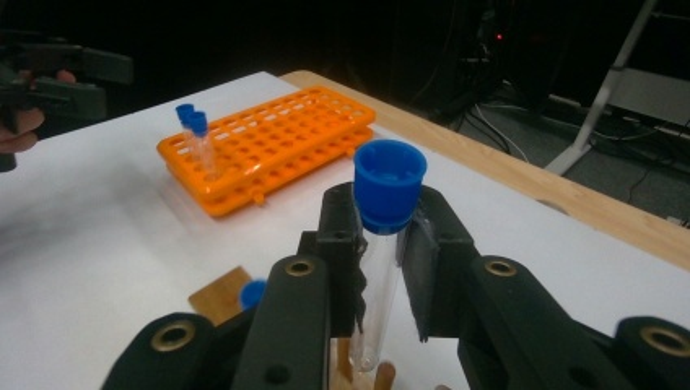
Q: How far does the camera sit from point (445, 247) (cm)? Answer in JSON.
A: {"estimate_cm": 7}
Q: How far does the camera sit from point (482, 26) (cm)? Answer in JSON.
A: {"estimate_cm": 181}
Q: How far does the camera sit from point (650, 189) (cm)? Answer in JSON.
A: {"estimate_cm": 139}
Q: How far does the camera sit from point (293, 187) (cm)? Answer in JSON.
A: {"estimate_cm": 41}
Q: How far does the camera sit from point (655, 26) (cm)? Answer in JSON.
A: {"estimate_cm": 142}
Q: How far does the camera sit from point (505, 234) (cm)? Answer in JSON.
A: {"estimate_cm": 35}
